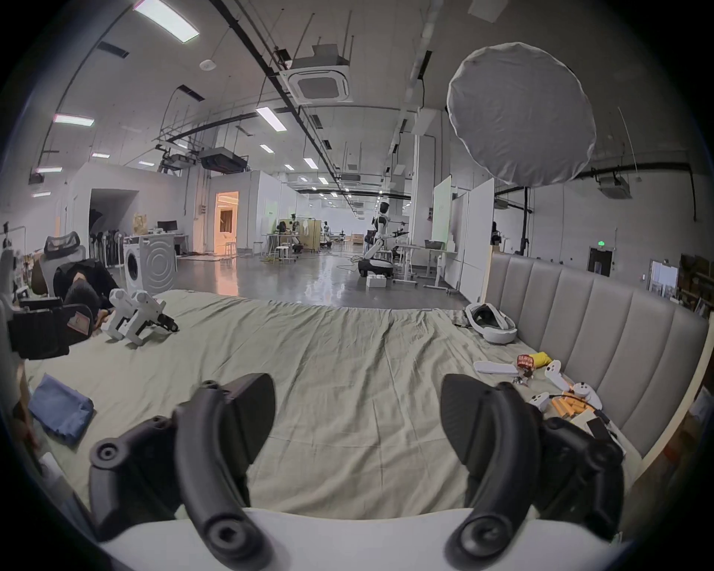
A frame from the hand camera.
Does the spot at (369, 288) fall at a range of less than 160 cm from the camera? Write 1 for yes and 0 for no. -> 0
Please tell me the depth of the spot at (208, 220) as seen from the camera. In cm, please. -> Around 602 cm.
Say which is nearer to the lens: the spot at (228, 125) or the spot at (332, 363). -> The spot at (332, 363) is in front.
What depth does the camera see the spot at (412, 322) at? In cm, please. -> Its depth is about 91 cm.
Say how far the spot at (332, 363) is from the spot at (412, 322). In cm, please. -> I'd say 46 cm.
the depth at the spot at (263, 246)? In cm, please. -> Roughly 653 cm.
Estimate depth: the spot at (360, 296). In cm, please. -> About 308 cm.
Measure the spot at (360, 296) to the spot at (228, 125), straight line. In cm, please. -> Best guess: 669 cm.
